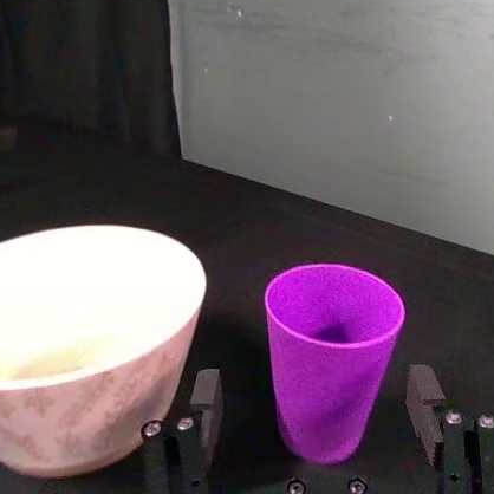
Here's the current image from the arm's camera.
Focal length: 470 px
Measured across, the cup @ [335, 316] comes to 5.4 centimetres.
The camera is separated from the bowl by 27.3 centimetres.
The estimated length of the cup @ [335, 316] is 9.6 centimetres.
